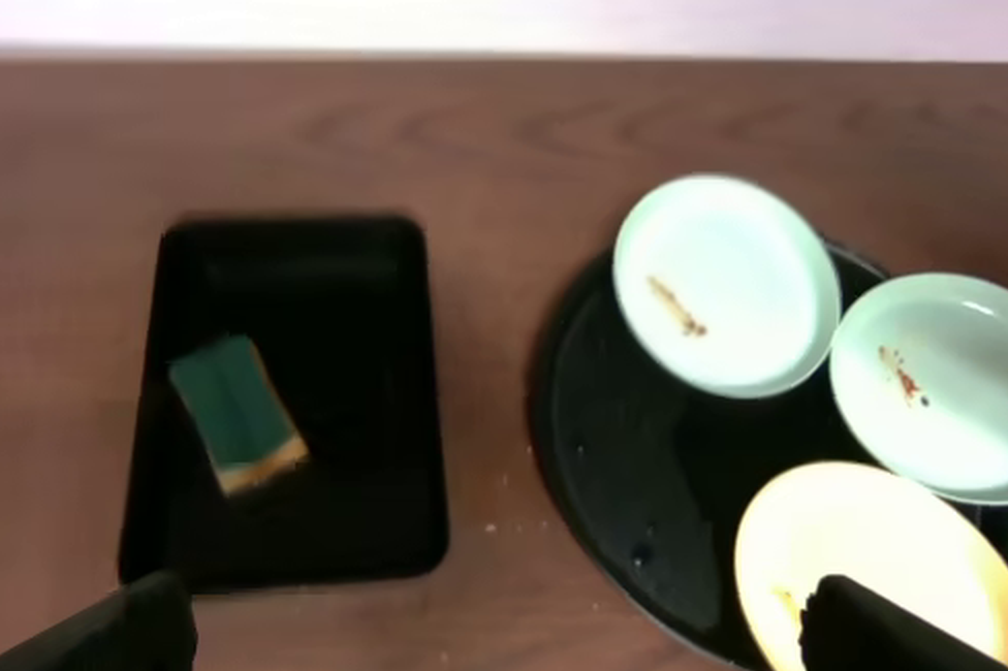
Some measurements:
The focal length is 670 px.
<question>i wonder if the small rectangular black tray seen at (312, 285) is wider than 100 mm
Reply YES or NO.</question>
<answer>YES</answer>
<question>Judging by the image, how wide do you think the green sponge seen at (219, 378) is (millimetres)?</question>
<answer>52 mm</answer>
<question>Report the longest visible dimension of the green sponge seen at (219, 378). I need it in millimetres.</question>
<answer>96 mm</answer>
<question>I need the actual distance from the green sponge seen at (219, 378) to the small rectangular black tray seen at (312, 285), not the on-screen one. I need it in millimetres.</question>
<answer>110 mm</answer>
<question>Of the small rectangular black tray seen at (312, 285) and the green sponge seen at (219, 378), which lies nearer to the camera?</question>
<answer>the green sponge</answer>
